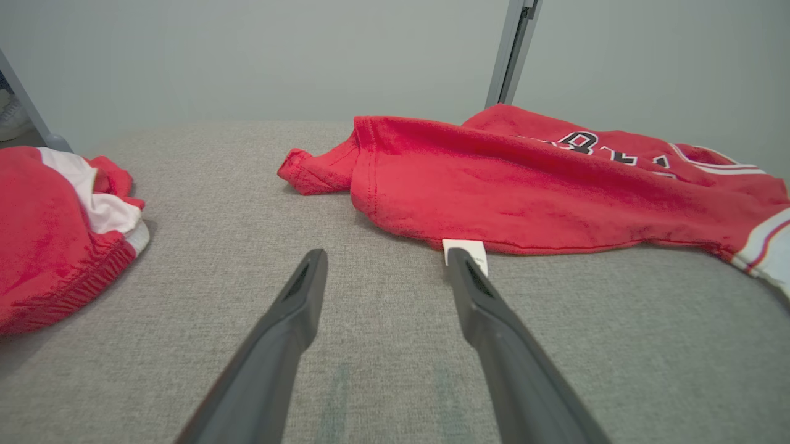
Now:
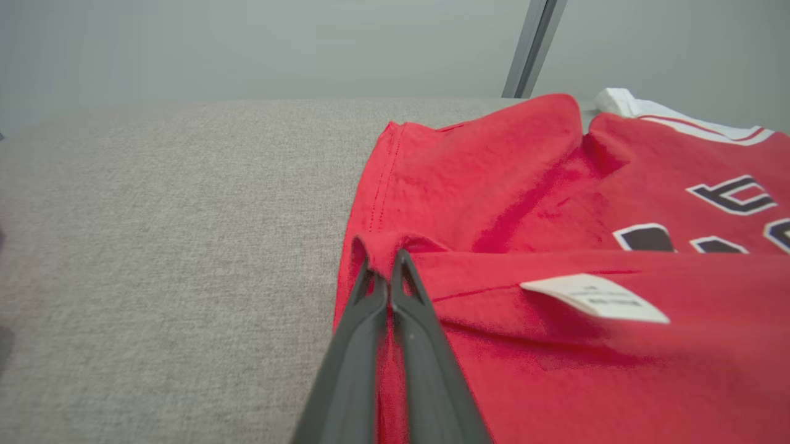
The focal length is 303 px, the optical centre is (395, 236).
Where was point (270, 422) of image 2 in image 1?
[301, 253]
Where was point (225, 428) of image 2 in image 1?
[278, 254]
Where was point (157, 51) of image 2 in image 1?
[207, 87]
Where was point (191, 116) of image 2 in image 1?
[244, 127]
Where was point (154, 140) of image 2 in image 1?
[222, 140]
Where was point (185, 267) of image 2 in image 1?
[252, 196]
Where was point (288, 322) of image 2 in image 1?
[311, 218]
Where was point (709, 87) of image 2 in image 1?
[662, 117]
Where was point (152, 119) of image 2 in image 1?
[217, 128]
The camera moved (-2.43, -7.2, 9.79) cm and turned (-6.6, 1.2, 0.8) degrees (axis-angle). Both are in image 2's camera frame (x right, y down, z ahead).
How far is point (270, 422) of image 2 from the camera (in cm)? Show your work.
Match in image 1: (301, 253)
Lens distortion: small
Without the rotation = (301, 253) rotated by (6.6, -1.2, -0.8) degrees = (294, 219)
Shift in y = 219 − 422 = -203 px
Pixels from centre = 219 − 236 = -17 px
Depth = (focal length × move down − pixels from centre × move ahead) ÷ shift = (303 × (-7.2) − (-17) × 9.79) ÷ (-203) = (-2181.6 − (-166.43)) ÷ (-203) = -2015.17 ÷ (-203) = 9.9 cm
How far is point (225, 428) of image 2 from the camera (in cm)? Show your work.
Match in image 1: (278, 254)
Lens distortion: small
Without the rotation = (278, 254) rotated by (6.6, -1.2, -0.8) degrees = (271, 221)
Shift in y = 221 − 428 = -207 px
Pixels from centre = 221 − 236 = -15 px
Depth = (focal length × move down − pixels from centre × move ahead) ÷ shift = (303 × (-7.2) − (-15) × 9.79) ÷ (-207) = (-2181.6 − (-146.85)) ÷ (-207) = -2034.75 ÷ (-207) = 9.8 cm
